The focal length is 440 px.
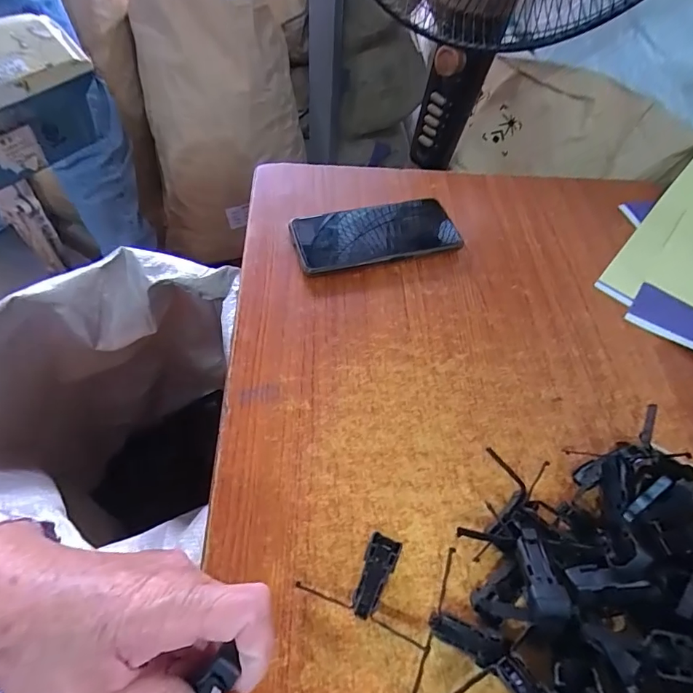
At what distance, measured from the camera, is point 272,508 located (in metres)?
0.309

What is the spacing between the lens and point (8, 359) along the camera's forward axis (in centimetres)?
48.1

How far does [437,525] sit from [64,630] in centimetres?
22.2

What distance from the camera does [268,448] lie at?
33.2 cm

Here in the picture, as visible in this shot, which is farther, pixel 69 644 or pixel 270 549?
pixel 270 549

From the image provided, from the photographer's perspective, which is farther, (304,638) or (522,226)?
(522,226)

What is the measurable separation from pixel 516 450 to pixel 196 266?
1.297 feet

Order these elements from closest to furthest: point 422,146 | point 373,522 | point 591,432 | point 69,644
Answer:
point 69,644 → point 373,522 → point 591,432 → point 422,146

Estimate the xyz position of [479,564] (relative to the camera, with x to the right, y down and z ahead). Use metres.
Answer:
(0.090, 0.147, 0.297)

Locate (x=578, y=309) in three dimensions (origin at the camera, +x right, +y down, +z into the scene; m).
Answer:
(0.225, -0.036, 0.427)

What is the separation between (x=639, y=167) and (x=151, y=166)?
971mm

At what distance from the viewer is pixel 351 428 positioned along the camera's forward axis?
0.345m

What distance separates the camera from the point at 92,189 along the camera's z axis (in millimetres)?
867

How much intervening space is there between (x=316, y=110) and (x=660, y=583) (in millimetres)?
1233

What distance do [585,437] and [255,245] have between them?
13.61 inches

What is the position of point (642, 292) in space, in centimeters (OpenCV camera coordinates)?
(29.7, -5.4, 44.2)

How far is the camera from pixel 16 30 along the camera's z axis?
0.475 metres

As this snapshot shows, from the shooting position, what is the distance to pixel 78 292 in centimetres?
46.5

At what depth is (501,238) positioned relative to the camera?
47.2 centimetres

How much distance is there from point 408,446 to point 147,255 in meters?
0.377

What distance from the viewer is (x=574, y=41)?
1.711 ft

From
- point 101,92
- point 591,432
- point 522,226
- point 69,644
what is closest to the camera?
point 69,644

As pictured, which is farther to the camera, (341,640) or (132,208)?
(132,208)
